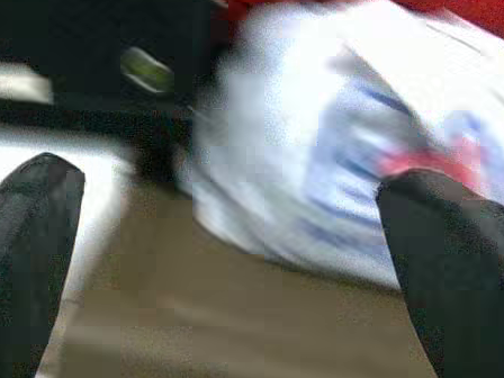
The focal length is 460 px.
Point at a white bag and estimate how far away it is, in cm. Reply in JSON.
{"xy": [339, 97], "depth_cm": 33.8}
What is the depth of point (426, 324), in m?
0.083
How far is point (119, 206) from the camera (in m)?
0.430
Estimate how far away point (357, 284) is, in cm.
35.5
